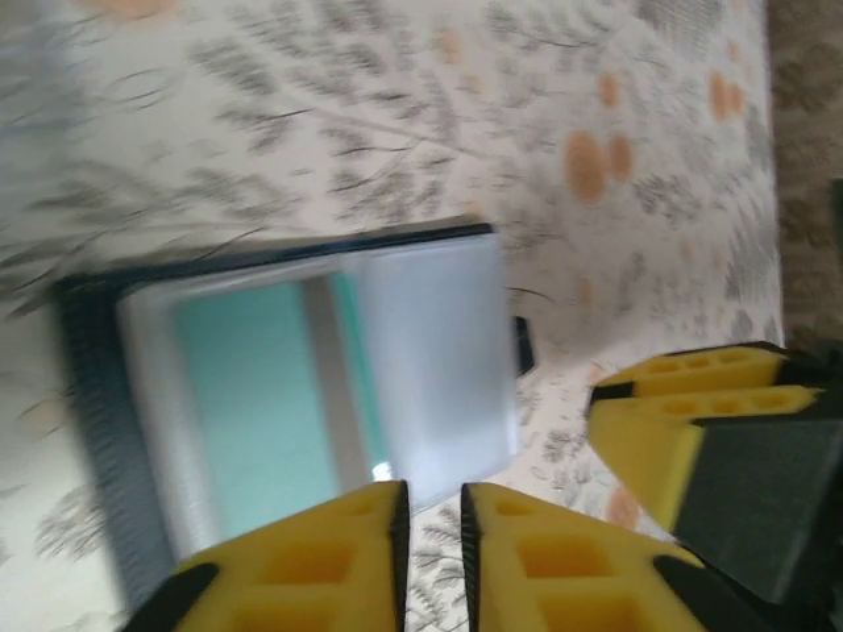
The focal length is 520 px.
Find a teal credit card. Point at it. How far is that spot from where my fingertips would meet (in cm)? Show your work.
Where the fingertips would meet: at (435, 504), depth ~ 9.4 cm
Teal credit card: at (277, 362), depth ~ 15.0 cm
Forward = object depth - fingertip depth = 15.0 - 9.4 = 5.6 cm
Right of the fingertips ~ -4.5 cm
Down from the fingertips ~ -2.1 cm
Straight-line distance = sqrt(forward**2 + right**2 + down**2) = sqrt(5.6**2 + (-4.5)**2 + (-2.1)**2) = 7.5 cm
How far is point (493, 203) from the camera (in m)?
0.226
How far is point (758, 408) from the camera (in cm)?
14.4
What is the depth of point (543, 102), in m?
0.251
